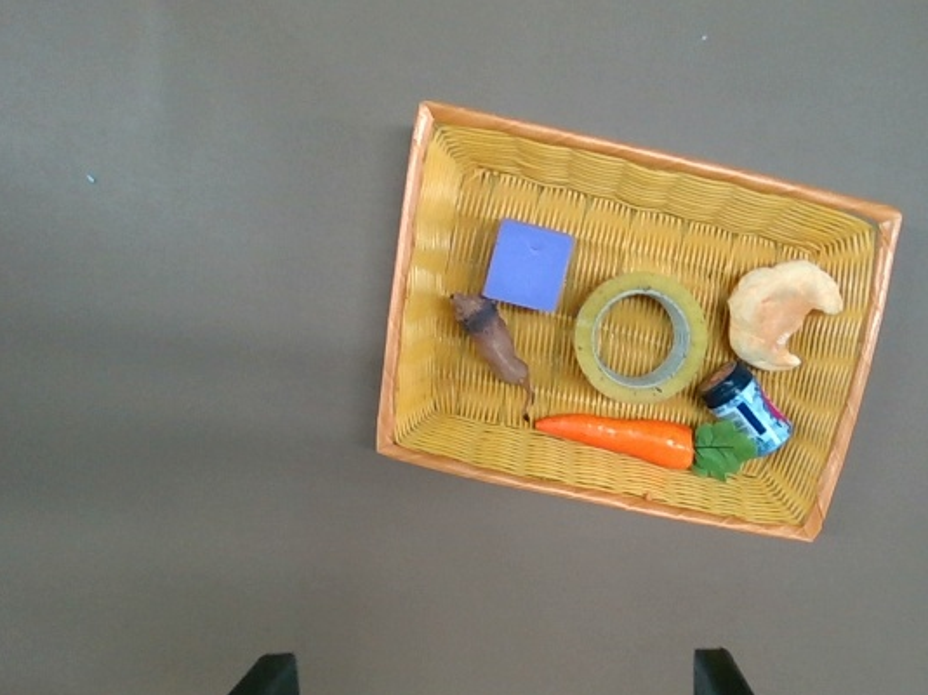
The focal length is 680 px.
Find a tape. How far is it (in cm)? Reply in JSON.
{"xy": [671, 377], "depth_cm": 57.3}
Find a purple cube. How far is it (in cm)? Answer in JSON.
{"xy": [529, 266], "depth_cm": 53.5}
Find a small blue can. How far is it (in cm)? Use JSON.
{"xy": [730, 391], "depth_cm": 57.6}
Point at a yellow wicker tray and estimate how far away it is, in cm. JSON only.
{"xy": [696, 223], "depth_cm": 58.8}
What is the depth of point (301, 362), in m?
0.612
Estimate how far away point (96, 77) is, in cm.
56.5
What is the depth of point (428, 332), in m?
0.583
